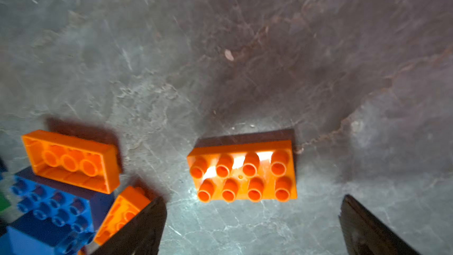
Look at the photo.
### If the orange brick at (131, 201) were slid straight up to the top edge of the photo, would it still be in the left half?
yes

### Which sideways direction, left or right, would not bring the gripper nearer to the orange lego at (73, 160) as the camera sees it?
right

